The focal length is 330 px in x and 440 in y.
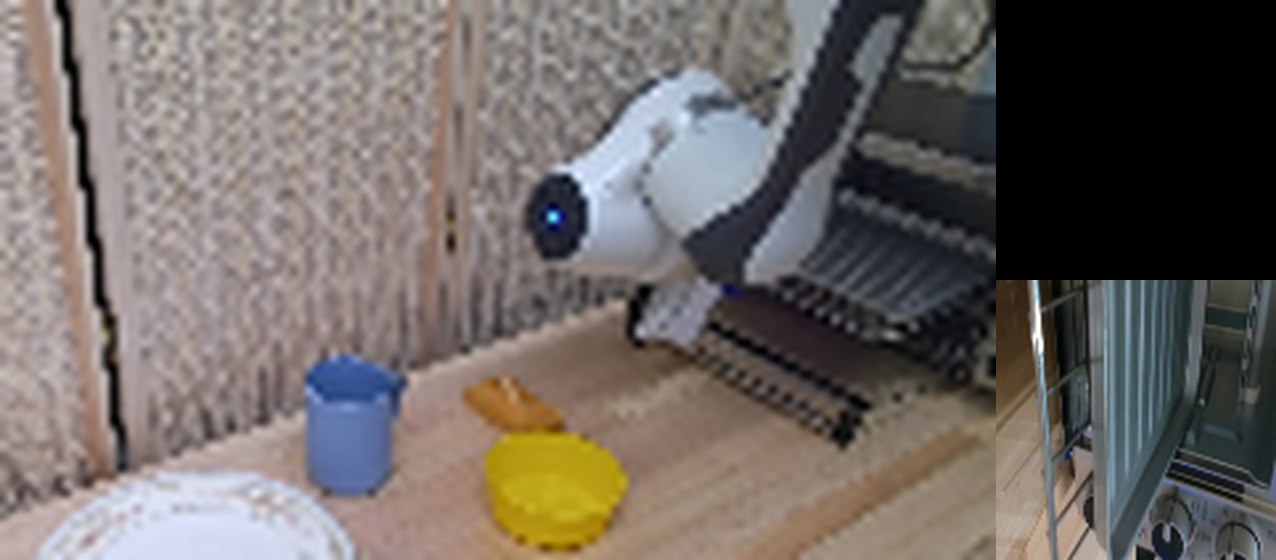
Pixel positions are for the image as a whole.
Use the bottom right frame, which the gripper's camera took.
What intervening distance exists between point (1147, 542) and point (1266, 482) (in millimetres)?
119

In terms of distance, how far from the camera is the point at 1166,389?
0.891ft

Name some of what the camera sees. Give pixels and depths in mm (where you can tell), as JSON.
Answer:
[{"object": "handle rail", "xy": [1039, 376]}, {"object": "ribbed grey panel", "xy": [1145, 376], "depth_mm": 220}]

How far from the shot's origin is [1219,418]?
33.0 cm

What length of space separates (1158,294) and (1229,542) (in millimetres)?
161

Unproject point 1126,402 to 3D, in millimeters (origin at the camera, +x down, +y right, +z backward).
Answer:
(-8, -6, -196)

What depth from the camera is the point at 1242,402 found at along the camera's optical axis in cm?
35.1

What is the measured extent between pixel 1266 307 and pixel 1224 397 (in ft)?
0.267

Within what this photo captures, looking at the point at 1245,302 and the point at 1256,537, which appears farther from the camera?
the point at 1245,302

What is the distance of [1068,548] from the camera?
386mm

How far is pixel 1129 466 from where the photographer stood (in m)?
0.214

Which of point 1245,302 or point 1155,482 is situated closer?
point 1155,482

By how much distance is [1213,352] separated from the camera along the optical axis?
17.12 inches

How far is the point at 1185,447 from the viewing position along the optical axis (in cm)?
29.7

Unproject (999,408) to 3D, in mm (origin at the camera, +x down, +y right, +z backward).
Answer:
(-6, -93, -227)

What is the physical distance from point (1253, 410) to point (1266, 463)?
0.068 meters

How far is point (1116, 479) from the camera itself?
195 millimetres

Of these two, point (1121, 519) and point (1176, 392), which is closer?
point (1121, 519)
